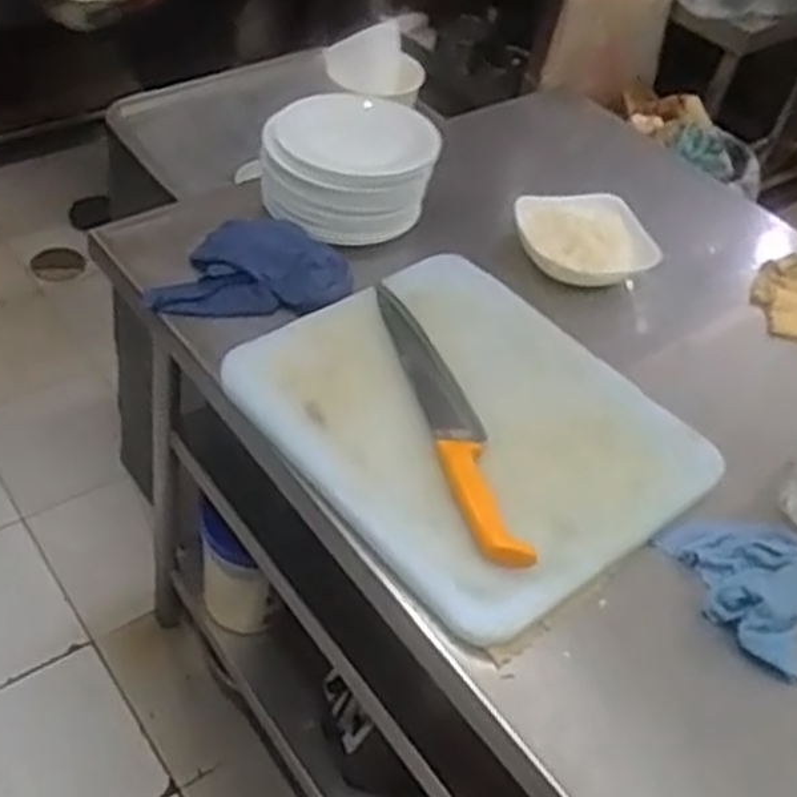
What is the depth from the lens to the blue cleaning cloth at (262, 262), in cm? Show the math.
Opposite edges: (145, 294), (352, 287)
Physical size across the line of sight ≈ 23.2 cm
Size in the image = √((352 - 145)² + (294 - 287)²) = 207 px
Focal length ≈ 1000 px
Distance from the camera = focal length · physical size / size in the image = 1000 · 23.2 / 207 = 112.1 cm
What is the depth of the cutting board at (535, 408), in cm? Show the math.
Opposite edges: (348, 296), (603, 570)
Physical size across the line of sight ≈ 36.1 cm
Size in the image = √((603 - 348)² + (570 - 296)²) = 374 px
Distance from the camera = focal length · physical size / size in the image = 1000 · 36.1 / 374 = 96.5 cm
